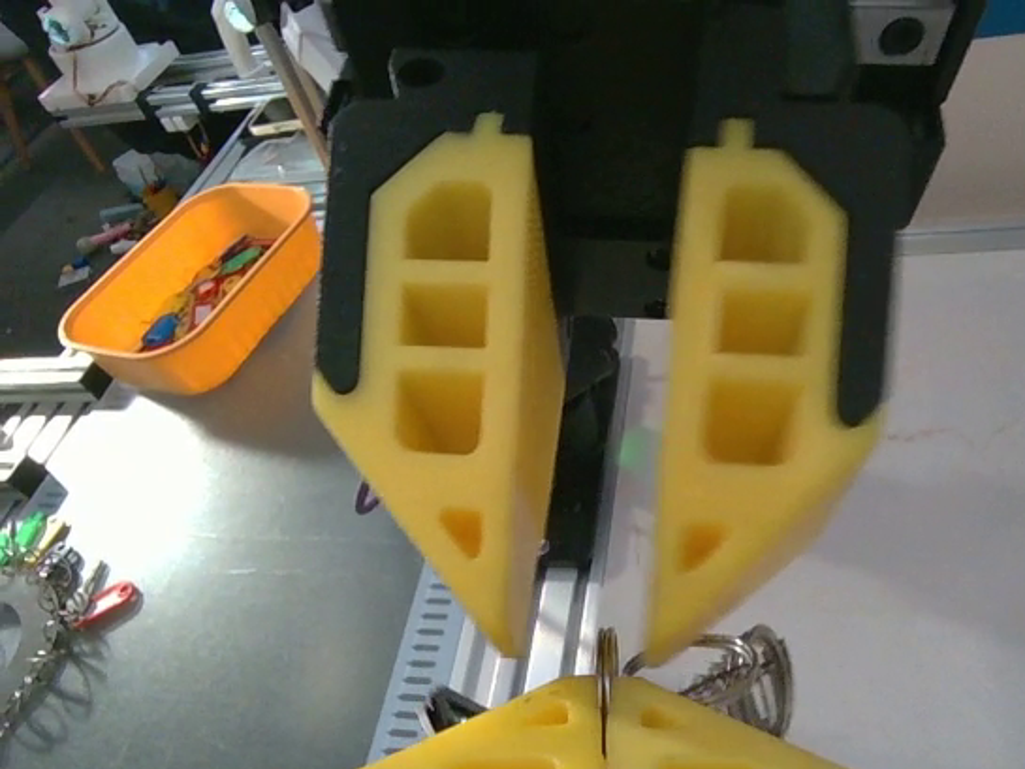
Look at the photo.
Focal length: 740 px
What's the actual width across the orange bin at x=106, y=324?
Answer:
~0.250 m.
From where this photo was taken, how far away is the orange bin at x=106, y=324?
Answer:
~0.695 m.
